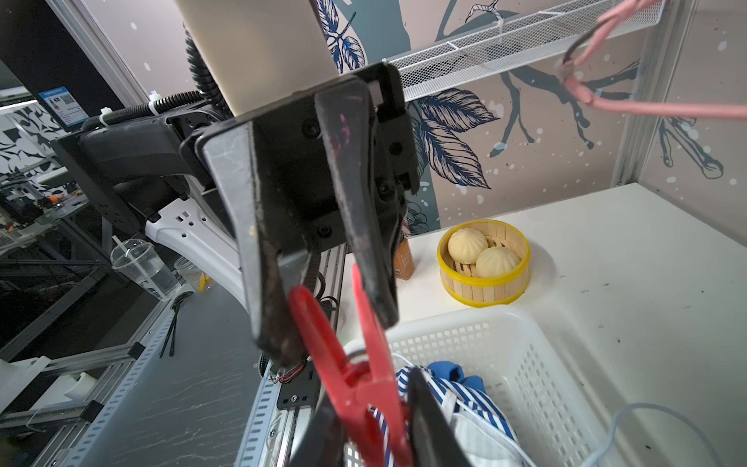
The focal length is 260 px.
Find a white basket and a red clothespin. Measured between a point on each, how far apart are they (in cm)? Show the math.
White basket: pixel (491, 339), depth: about 35.8 cm
Red clothespin: pixel (354, 386), depth: about 7.6 cm
Gap in the image plane: about 19.2 cm
Depth gap = 35.8 - 7.6 = 28.2 cm
Distance = sqrt(gap in the image plane^2 + depth gap^2) = sqrt(19.2^2 + 28.2^2) = 34.1 cm
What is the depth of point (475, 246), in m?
0.51
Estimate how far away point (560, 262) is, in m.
0.50
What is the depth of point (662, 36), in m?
0.49
